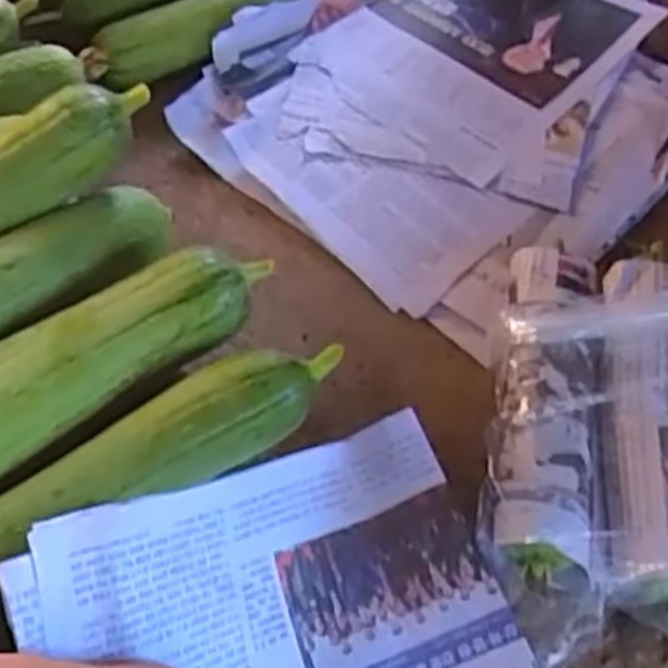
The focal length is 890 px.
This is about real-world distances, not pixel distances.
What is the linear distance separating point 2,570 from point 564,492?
28.6 cm

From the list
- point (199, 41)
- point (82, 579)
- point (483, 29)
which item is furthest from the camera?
point (483, 29)

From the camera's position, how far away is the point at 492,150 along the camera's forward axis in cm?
66.2

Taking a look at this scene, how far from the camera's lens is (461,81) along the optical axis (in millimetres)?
700

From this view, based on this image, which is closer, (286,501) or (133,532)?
(133,532)

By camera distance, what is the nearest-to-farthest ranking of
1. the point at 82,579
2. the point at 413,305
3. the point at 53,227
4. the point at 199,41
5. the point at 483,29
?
1. the point at 82,579
2. the point at 53,227
3. the point at 413,305
4. the point at 199,41
5. the point at 483,29

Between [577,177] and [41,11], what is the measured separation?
432 mm

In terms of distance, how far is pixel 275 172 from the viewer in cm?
64.5

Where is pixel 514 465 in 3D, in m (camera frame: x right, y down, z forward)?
(0.100, 0.073, 0.503)

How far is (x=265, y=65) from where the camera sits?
693 millimetres

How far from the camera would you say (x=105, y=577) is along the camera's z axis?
0.42 m

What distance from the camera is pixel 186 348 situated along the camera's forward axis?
1.546 ft

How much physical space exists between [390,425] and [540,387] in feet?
0.29

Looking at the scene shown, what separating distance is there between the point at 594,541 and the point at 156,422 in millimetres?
235

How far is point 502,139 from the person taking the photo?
2.195 ft

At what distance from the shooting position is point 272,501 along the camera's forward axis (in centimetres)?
49.3

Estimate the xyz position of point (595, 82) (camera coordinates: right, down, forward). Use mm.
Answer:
(206, -198, 705)

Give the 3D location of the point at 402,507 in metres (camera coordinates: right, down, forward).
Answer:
(0.039, 0.098, 0.512)

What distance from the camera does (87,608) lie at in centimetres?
41.6

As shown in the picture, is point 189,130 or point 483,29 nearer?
point 189,130

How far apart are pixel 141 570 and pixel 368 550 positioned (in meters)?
0.14

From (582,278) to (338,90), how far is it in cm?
24.9

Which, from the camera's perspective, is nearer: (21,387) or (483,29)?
(21,387)
